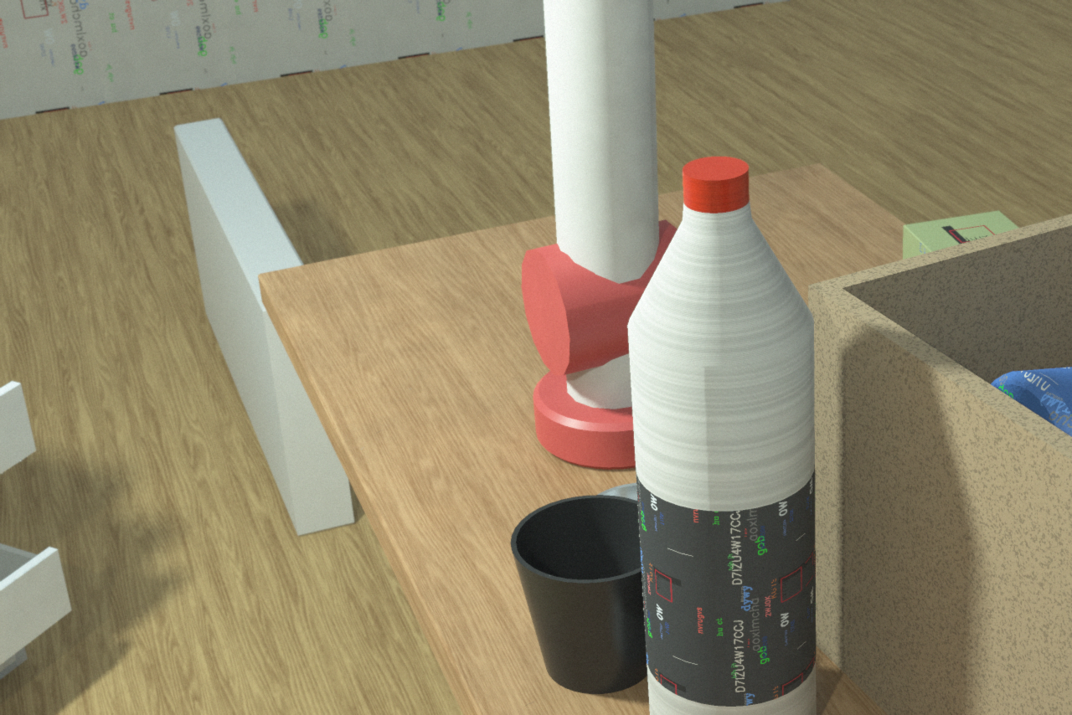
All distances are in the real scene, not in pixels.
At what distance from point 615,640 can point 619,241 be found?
28.7 centimetres

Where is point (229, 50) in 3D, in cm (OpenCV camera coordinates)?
(-66.2, -66.2, 393.2)

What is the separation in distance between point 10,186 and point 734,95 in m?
1.428

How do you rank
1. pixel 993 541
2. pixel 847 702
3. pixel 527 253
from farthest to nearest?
pixel 527 253, pixel 847 702, pixel 993 541

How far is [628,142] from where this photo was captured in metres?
1.122

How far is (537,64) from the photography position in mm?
3930

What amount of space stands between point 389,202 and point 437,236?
19.8cm

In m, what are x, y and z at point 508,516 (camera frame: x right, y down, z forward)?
(-0.017, 0.101, 1.165)

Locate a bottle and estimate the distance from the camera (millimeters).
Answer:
(725, 463), 850 millimeters

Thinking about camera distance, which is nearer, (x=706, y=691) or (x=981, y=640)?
(x=981, y=640)

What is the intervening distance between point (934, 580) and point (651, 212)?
1.184ft

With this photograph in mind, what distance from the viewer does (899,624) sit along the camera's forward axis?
0.926 m

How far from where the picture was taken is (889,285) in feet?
3.055

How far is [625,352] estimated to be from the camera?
46.80 inches

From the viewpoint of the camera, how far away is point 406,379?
1345 millimetres

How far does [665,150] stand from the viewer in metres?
3.414

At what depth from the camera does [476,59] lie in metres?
3.993

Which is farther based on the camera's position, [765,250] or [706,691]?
[706,691]
